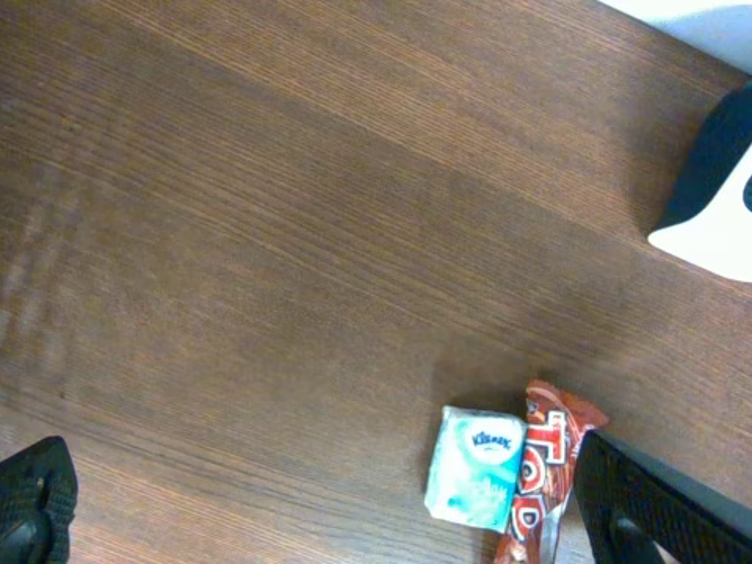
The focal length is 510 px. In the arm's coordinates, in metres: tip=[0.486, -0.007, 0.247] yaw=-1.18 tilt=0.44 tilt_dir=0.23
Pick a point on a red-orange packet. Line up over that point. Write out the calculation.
Red-orange packet: pixel (563, 415)
Spot straight below the gripper: (299, 325)
Gap right in the image ≈ 0.174 m
Gap up in the image ≈ -0.058 m
Image right, in the arm's axes = (cos(yaw), sin(yaw)) = (cos(-1.18), sin(-1.18)) = (0.381, -0.925)
Image up, in the arm's axes = (-sin(yaw), cos(yaw)) = (0.925, 0.381)
Move = gap right · image right + gap up · image up = 0.174 · (0.381, -0.925) + (-0.058) · (0.925, 0.381) = (0.013, -0.183) m
Target = tip + move = (0.486, -0.007) + (0.013, -0.183) = (0.499, -0.190) m
Distance to move = √(0.013² + (-0.183)²) = 0.183 m
Already lined up (within 0.02 m)? 0.183 ≥ 0.02, so no
